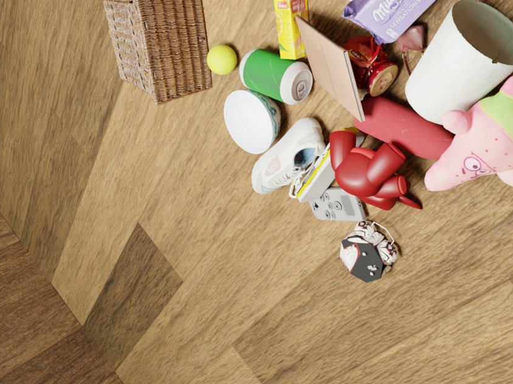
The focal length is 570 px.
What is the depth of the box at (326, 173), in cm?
116.3
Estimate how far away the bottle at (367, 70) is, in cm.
100.6
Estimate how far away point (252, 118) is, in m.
1.205
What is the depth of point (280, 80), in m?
1.111
